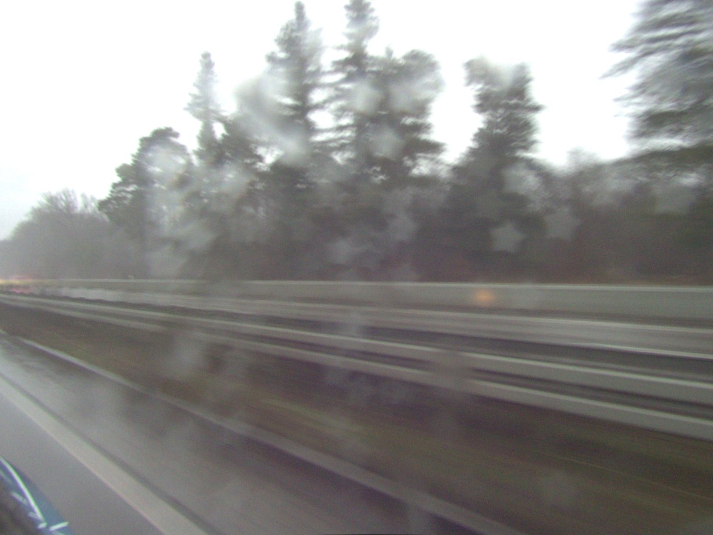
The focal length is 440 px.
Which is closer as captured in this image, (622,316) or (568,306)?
(622,316)

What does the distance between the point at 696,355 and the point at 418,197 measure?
29443 millimetres

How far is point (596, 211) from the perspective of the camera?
1204 inches

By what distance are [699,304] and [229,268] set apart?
2110 inches

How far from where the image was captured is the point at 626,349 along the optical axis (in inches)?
133

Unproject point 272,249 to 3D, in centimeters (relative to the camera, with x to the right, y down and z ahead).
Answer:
(-996, -209, 5326)

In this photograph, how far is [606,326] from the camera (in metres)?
2.97

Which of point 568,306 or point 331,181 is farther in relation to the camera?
point 331,181

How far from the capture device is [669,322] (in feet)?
8.60

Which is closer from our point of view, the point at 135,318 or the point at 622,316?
the point at 622,316

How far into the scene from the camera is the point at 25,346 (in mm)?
9489

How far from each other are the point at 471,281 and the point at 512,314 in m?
0.47

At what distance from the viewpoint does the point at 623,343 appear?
3246mm

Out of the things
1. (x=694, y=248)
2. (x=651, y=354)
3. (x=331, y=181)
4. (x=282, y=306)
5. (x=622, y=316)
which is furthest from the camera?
(x=331, y=181)

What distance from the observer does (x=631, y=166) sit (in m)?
25.5

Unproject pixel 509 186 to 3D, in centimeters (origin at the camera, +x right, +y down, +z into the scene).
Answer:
(1120, -578, 3199)

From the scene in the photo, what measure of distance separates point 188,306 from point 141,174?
224ft

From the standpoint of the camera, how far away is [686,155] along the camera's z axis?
63.2ft

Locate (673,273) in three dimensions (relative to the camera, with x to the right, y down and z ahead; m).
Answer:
(2.01, 0.04, 2.74)

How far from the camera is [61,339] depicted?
378 inches

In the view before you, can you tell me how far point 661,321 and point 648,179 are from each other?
2690cm

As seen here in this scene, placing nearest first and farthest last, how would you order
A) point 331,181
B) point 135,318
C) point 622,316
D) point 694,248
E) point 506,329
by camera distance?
point 622,316 → point 506,329 → point 135,318 → point 694,248 → point 331,181

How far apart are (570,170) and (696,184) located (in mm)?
7351
